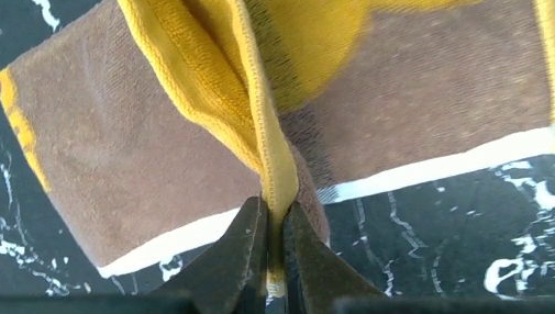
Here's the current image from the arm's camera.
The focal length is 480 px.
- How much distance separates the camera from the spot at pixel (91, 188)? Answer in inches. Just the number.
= 11.2
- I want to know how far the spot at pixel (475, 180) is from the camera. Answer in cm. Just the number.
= 21.8
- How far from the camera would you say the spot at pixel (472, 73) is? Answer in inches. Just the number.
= 7.6
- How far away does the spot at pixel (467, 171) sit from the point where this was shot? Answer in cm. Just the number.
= 21.7
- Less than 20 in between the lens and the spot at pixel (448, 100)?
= yes
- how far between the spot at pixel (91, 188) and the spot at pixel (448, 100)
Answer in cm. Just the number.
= 20.7
